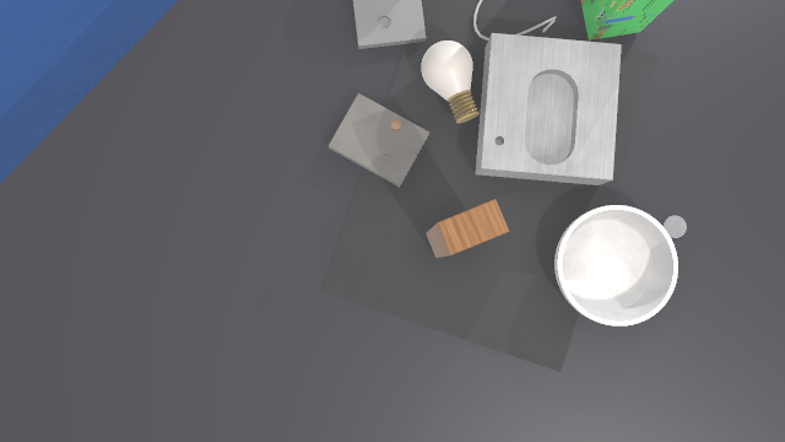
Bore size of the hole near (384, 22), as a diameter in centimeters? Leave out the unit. 1.4
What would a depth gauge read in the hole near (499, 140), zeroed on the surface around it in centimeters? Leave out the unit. 1.5
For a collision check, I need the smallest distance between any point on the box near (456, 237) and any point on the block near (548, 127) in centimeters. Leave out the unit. 4.4
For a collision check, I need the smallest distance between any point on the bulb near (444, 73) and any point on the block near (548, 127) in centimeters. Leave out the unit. 0.4
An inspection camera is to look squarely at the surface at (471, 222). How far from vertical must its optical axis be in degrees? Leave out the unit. 0
